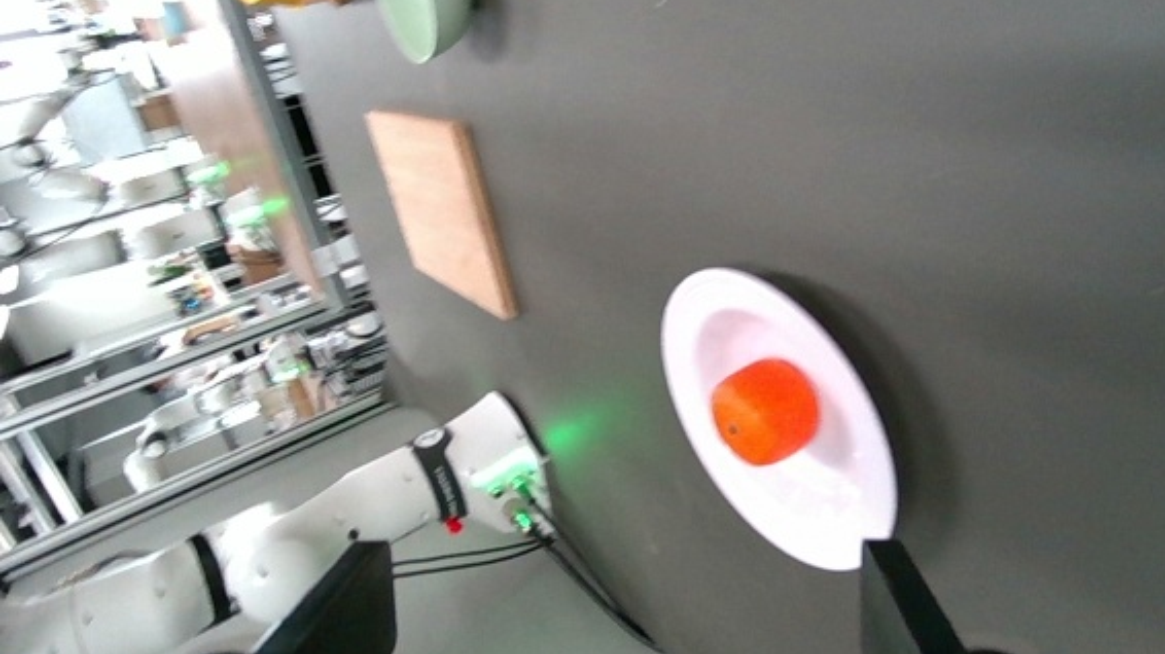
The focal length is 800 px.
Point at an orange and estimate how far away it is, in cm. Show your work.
Location: (766, 414)
Edge pixels: (723, 437), (811, 384)
Size in pixels = √((811 − 723)² + (437 − 384)²) = 103 px
Real size ≈ 6.8 cm
Depth = focal length × real size / size in pixels = 800 × 6.8 / 103 = 52.8 cm
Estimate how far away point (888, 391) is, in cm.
47.9
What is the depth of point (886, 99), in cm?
39.9
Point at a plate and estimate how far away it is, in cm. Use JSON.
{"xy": [824, 519], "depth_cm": 53.8}
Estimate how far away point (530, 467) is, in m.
1.084
